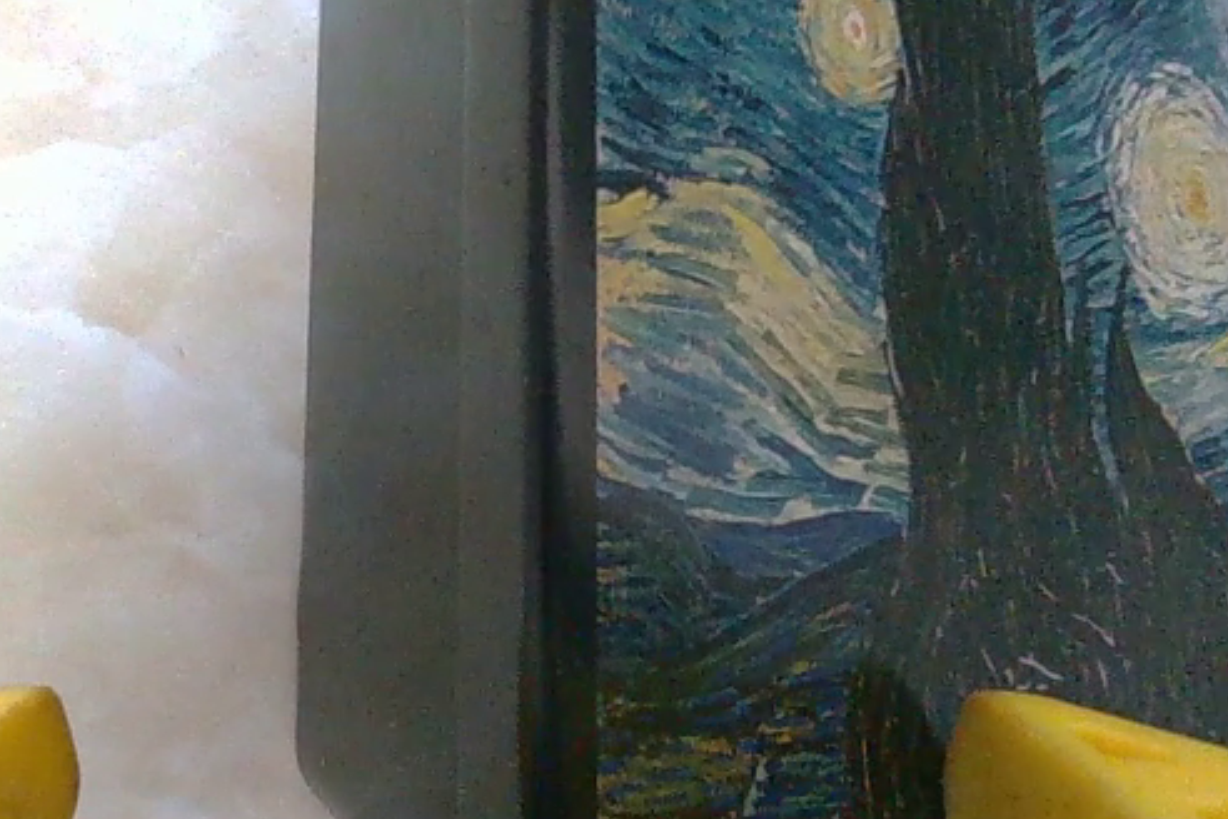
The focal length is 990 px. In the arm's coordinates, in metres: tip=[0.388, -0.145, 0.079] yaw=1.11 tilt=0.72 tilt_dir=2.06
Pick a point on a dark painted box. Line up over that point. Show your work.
Dark painted box: at (812, 250)
Spot straight below the gripper: (508, 743)
Offset right in the picture ~ 0.021 m
Offset up in the picture ~ 0.046 m
Picture right, in the arm's axes = (cos(yaw), sin(yaw)) = (cos(1.11), sin(1.11)) = (0.445, 0.896)
Picture up, in the arm's axes = (-sin(yaw), cos(yaw)) = (-0.896, 0.445)
Move = offset right * picture right + offset up * picture up = 0.021 * (0.445, 0.896) + 0.046 * (-0.896, 0.445) = (-0.032, 0.039) m
Goal = tip + move = (0.388, -0.145) + (-0.032, 0.039) = (0.356, -0.106) m
Distance to move = sqrt((-0.032)**2 + 0.039**2) = 0.050 m
Lined up before the move (within 0.02 m)? 0.050 >= 0.02, so no
